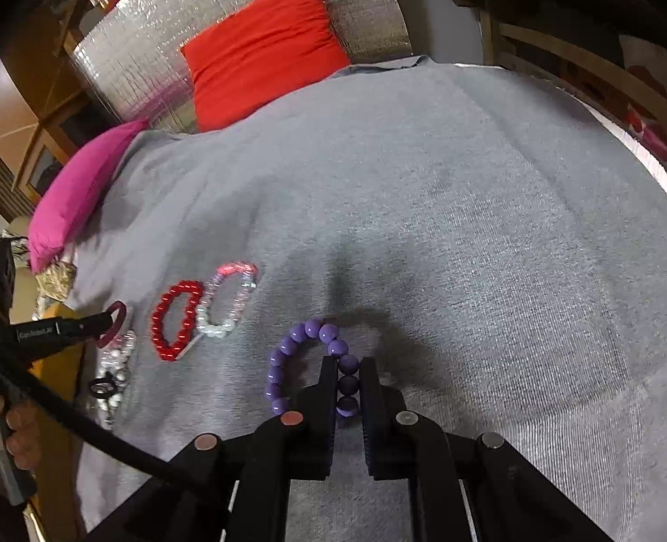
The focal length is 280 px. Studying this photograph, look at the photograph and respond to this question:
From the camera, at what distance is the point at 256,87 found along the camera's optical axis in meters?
0.519

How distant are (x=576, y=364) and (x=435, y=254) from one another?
9.7cm

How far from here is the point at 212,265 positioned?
21.3cm

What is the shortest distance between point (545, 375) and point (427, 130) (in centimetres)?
21.1

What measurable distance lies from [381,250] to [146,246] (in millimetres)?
310

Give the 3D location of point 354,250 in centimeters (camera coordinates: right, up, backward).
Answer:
(1.3, 1.2, -17.0)

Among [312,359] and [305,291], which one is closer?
[312,359]

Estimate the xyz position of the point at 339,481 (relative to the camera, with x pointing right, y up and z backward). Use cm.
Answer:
(0.2, -9.5, -10.1)

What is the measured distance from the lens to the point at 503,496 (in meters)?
0.038

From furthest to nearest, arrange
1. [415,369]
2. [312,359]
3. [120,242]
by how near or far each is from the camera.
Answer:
[120,242], [312,359], [415,369]

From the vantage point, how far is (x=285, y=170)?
25.5 cm

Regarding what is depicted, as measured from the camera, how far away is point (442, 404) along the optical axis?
10.6 centimetres

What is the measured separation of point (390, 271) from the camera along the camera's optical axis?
0.503 feet

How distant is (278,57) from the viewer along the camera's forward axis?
492mm

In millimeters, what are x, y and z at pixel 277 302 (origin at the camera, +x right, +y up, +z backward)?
(-34, -19, -168)

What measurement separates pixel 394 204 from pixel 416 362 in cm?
10.5

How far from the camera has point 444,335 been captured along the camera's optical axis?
0.124 m

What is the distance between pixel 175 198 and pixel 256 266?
260mm

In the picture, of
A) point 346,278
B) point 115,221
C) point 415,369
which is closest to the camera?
point 415,369

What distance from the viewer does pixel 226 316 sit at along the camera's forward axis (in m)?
0.177

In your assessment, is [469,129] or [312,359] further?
[469,129]

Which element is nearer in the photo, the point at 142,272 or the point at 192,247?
the point at 192,247

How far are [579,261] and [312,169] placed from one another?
21.7 cm
